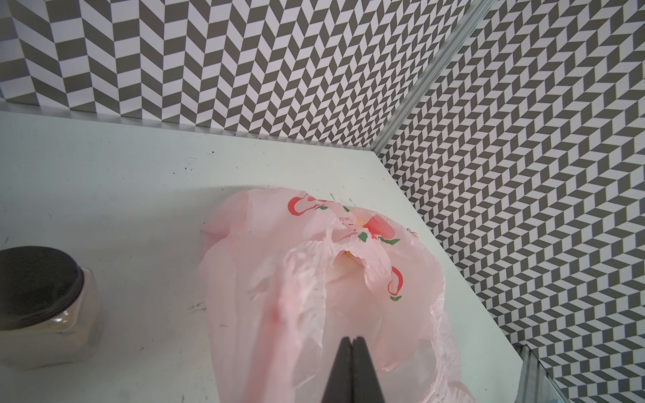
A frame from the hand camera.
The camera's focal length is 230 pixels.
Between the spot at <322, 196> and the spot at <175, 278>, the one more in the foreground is the spot at <175, 278>.
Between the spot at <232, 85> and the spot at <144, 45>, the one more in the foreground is the spot at <144, 45>.
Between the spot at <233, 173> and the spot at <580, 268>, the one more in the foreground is the spot at <233, 173>.
